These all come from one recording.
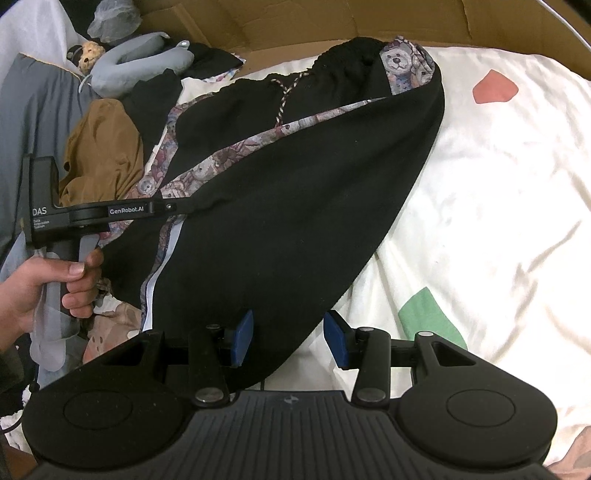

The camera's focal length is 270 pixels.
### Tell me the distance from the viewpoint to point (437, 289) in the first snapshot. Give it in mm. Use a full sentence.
The distance from the camera to point (437, 289) in the first snapshot is 185 mm.

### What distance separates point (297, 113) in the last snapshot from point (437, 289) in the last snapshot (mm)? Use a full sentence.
The estimated distance from point (437, 289) in the last snapshot to point (297, 113) in the last snapshot is 244 mm.

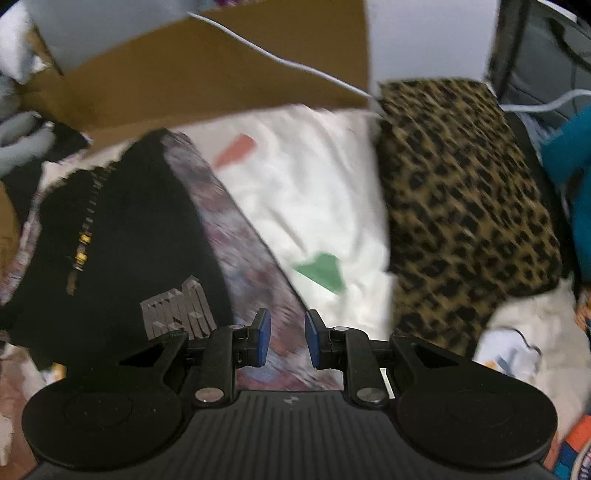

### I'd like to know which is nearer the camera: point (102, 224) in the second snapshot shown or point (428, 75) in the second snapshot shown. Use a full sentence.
Between point (428, 75) in the second snapshot shown and point (102, 224) in the second snapshot shown, the nearer to the camera turns out to be point (428, 75) in the second snapshot shown.

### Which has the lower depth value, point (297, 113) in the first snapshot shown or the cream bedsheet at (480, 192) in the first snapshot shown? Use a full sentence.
Weighing point (297, 113) in the first snapshot shown against the cream bedsheet at (480, 192) in the first snapshot shown for camera distance, the nearer is the cream bedsheet at (480, 192) in the first snapshot shown.

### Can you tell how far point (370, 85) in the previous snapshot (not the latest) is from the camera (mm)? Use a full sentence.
In camera coordinates, point (370, 85) in the previous snapshot (not the latest) has a depth of 234 mm.

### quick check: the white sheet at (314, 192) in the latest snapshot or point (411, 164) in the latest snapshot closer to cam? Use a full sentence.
For the white sheet at (314, 192) in the latest snapshot versus point (411, 164) in the latest snapshot, closer to the camera is point (411, 164) in the latest snapshot.

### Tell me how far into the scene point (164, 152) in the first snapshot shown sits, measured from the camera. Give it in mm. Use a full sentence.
Point (164, 152) in the first snapshot shown lies at roughly 411 mm from the camera.

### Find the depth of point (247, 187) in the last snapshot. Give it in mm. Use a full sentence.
Point (247, 187) in the last snapshot has a depth from the camera of 367 mm.

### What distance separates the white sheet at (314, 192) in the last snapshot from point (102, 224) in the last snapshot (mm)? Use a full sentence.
Measured in 3D, the distance from the white sheet at (314, 192) in the last snapshot to point (102, 224) in the last snapshot is 333 mm.

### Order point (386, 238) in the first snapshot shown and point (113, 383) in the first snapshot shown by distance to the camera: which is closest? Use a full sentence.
Weighing point (386, 238) in the first snapshot shown against point (113, 383) in the first snapshot shown for camera distance, the nearer is point (113, 383) in the first snapshot shown.

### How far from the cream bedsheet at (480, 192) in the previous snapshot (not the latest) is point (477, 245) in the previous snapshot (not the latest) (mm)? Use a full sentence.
The straight-line distance between point (477, 245) in the previous snapshot (not the latest) and the cream bedsheet at (480, 192) in the previous snapshot (not the latest) is 51 mm.

